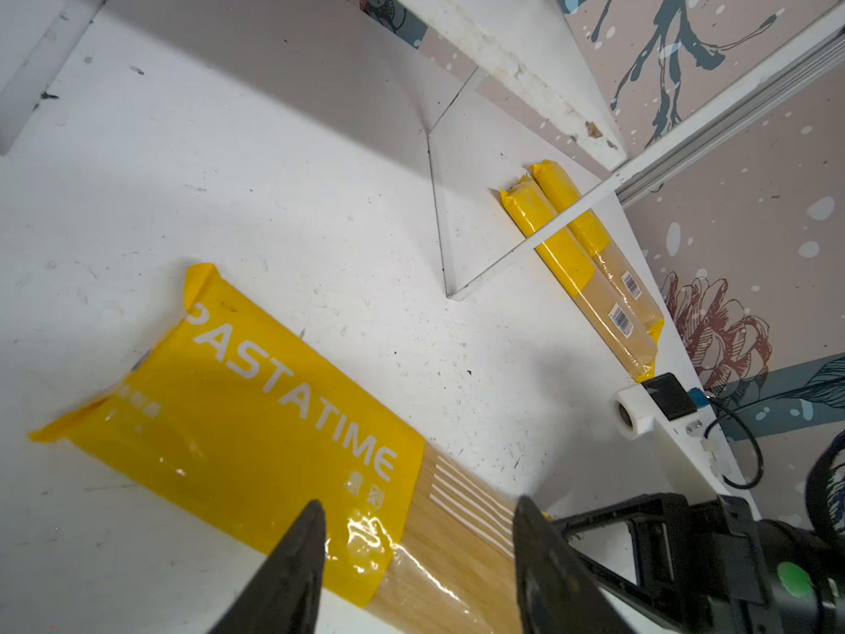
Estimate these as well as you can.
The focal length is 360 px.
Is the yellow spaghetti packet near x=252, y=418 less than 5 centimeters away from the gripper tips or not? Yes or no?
No.
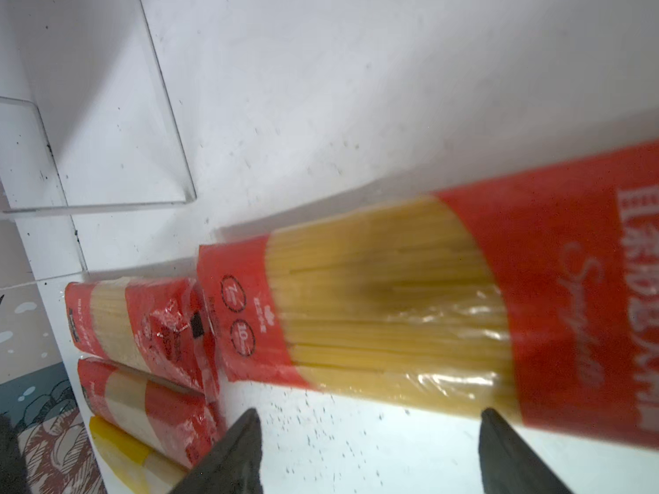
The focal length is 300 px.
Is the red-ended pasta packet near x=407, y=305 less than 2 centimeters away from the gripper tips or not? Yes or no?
No.
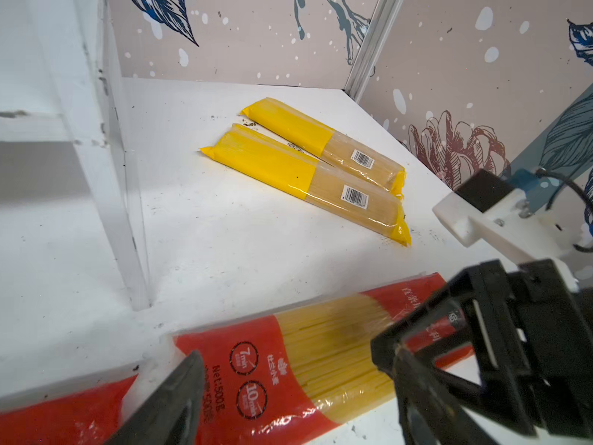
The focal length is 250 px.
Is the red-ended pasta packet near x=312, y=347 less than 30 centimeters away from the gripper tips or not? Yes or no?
Yes.
